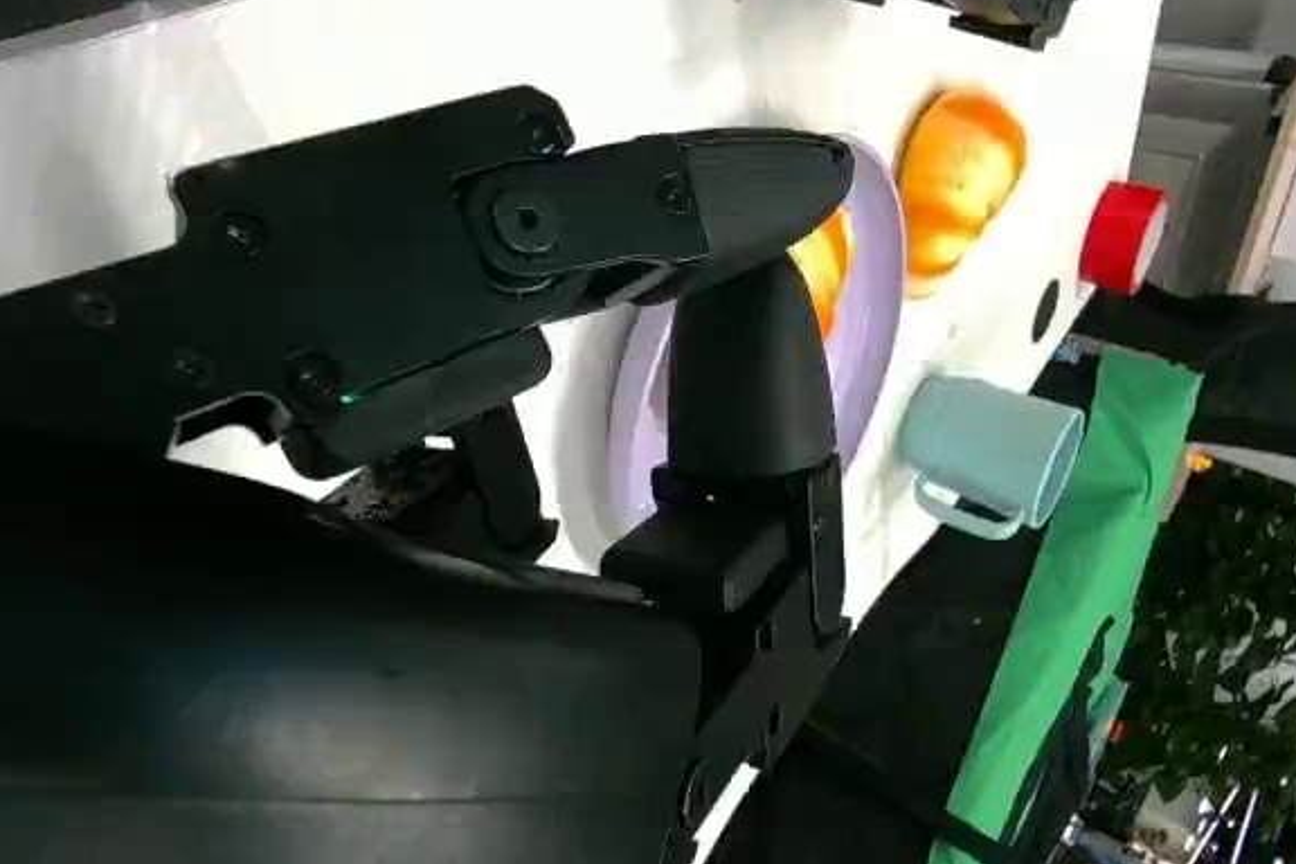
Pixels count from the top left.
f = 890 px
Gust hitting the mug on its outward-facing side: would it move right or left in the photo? Left
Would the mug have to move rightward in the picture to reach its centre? No
